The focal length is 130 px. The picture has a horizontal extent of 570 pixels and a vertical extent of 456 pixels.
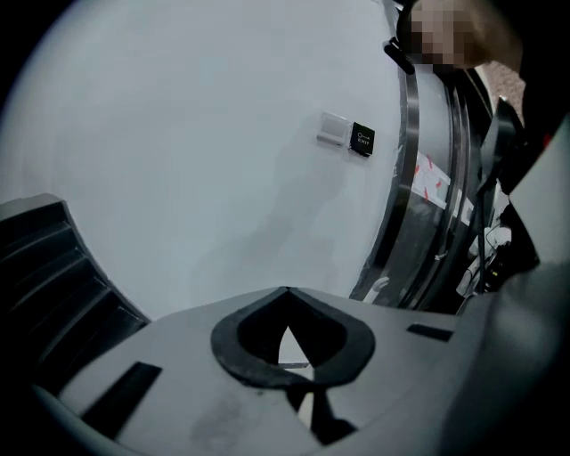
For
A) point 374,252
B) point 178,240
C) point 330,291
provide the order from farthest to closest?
point 330,291 → point 374,252 → point 178,240

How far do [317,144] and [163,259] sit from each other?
70.1cm

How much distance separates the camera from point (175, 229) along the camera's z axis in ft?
1.302

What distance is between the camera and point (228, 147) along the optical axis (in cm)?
34.5

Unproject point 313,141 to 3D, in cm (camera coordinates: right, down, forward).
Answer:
(8.1, -25.5, 35.9)

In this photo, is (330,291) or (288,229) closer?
(288,229)

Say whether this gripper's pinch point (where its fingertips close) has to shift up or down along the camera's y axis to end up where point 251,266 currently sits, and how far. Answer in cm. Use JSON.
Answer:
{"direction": "down", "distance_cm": 9.0}

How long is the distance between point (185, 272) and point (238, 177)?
0.420 metres

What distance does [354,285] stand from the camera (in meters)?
0.523

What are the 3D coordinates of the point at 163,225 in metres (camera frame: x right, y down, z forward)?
(-0.444, -0.002, 0.389)

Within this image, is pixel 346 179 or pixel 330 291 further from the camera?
pixel 330 291

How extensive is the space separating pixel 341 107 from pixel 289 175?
0.960 feet

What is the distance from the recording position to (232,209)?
15.65 inches

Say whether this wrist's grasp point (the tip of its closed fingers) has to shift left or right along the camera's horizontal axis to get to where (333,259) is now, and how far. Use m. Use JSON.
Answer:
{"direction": "right", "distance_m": 0.169}

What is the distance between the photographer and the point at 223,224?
0.408m

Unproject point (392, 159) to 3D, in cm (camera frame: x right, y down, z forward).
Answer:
(38.8, -24.3, 38.6)

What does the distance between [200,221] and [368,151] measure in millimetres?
594

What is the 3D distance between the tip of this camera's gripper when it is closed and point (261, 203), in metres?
0.326

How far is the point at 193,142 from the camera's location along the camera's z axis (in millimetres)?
328

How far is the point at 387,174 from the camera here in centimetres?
40.1

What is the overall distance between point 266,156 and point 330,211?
0.262 m

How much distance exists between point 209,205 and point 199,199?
4.2cm

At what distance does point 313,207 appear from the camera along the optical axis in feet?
1.363

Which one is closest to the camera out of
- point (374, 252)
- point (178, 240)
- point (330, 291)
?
point (178, 240)

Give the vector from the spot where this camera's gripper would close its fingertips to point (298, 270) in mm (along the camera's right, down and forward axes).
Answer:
(39, 108, 365)

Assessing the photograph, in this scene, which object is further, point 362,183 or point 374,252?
point 374,252

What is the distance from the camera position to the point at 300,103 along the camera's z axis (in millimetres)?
322
